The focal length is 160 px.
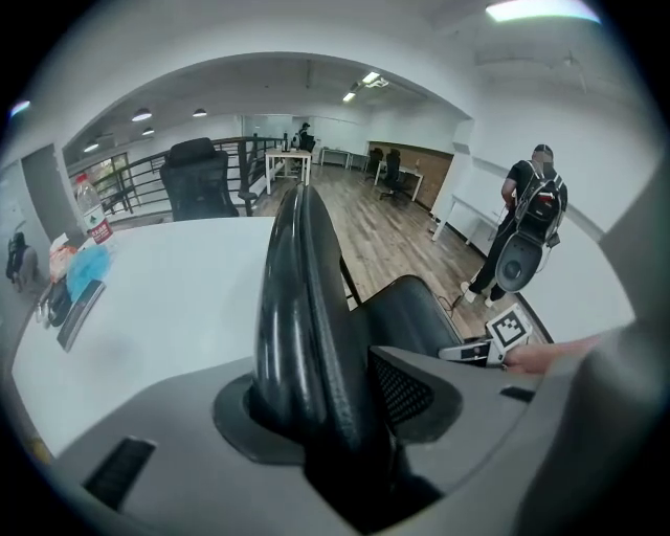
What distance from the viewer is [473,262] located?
80.58 inches

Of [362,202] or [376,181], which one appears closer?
[362,202]

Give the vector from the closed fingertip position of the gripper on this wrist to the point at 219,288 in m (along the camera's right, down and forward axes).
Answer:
(-0.216, -0.020, 0.130)

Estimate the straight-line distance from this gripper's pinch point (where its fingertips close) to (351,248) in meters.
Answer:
1.659

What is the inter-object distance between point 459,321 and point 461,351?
4.208 feet

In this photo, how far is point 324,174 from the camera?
475.0 cm

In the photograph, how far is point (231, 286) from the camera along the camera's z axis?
248 mm

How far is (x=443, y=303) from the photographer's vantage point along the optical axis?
1.325 meters

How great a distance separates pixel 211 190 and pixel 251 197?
0.460 m

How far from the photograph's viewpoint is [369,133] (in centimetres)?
502.1

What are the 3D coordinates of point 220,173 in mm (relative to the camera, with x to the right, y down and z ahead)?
(-888, -731, 928)

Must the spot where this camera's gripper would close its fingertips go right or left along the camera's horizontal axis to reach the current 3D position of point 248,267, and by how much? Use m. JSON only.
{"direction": "left", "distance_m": 0.181}

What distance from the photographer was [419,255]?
1863 mm

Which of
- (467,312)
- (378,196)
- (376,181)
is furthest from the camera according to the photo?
(376,181)

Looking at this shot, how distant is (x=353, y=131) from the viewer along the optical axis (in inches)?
196.31

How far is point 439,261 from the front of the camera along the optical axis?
1858mm

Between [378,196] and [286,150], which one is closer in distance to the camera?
[286,150]

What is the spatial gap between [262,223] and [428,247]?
2269mm

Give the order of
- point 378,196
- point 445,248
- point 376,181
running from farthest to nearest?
1. point 376,181
2. point 378,196
3. point 445,248

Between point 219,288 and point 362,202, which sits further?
point 362,202

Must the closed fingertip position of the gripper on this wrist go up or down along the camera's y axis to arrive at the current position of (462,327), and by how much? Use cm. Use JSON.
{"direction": "down", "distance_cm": 46.1}

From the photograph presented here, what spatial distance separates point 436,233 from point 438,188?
1.752 m

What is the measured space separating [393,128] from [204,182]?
582.5 cm

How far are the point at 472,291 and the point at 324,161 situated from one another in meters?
6.647

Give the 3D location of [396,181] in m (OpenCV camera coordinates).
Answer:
(1.321, -1.989, 3.187)

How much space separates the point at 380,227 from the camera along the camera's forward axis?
227.1 cm

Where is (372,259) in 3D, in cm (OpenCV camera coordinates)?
(36.6, -11.1, 165.2)
